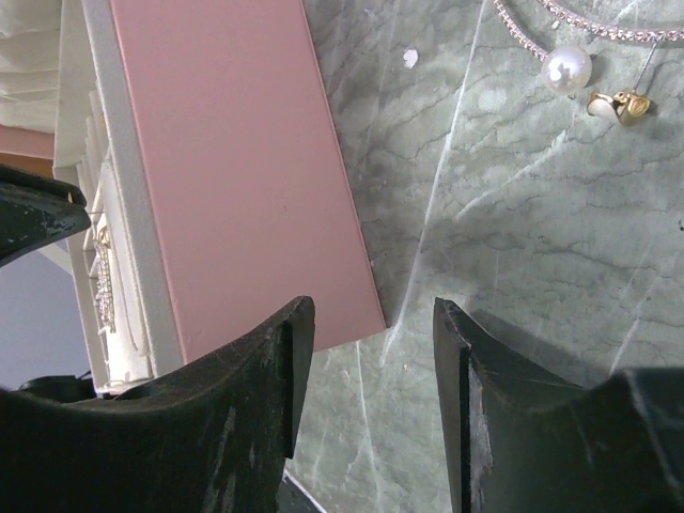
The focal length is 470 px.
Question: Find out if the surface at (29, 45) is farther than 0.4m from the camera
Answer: No

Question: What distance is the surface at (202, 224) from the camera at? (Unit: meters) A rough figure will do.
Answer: About 0.16m

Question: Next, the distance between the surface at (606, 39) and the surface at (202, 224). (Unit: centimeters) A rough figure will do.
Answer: About 13cm

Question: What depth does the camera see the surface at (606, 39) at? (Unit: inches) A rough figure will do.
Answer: About 4in

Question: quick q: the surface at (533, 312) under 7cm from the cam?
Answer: No

